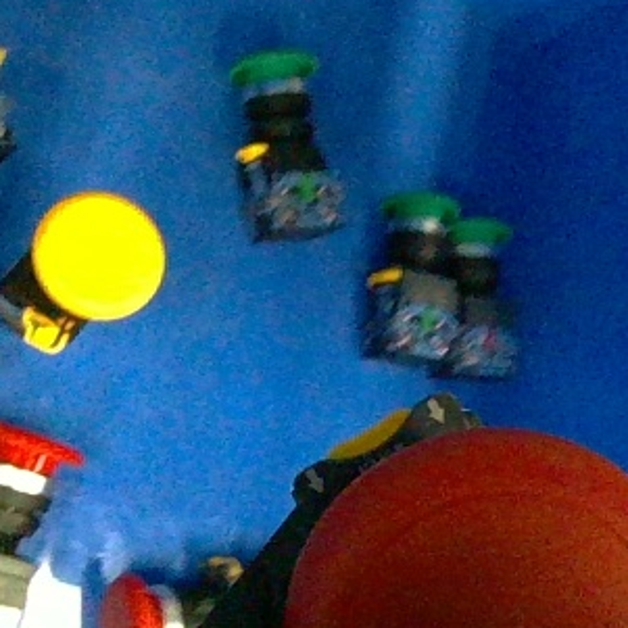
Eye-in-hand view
Operator: If the photo is rotated 90 degrees clockwise, which ends up farther left: the yellow cap near [97, 253] or the red cap near [130, 612]?
A) the yellow cap
B) the red cap
Robot: B)
Operator: Would you be wrong to say the yellow cap near [97, 253] is in neither the centre nor the right of the picture?
A) yes
B) no
Robot: B)
Operator: Reading the picture as a north-up map, is the red cap near [130, 612] further north than the yellow cap near [97, 253]?
A) no
B) yes
Robot: A)
Operator: Swinging the camera left or right would put the yellow cap near [97, 253] farther from the centre of view. Which is it?
A) left
B) right
Robot: B)
